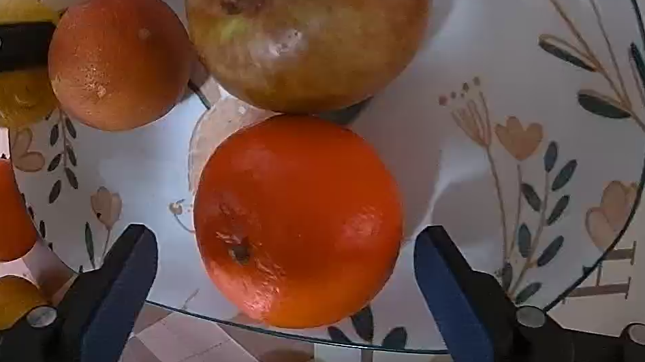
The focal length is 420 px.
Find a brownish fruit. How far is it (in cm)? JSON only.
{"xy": [307, 1], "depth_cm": 9.1}
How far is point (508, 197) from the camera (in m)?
0.120
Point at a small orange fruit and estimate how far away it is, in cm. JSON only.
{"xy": [118, 53], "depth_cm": 12.4}
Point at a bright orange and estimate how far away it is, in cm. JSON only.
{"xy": [300, 222], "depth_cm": 9.9}
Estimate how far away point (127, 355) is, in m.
0.201
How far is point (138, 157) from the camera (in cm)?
18.3
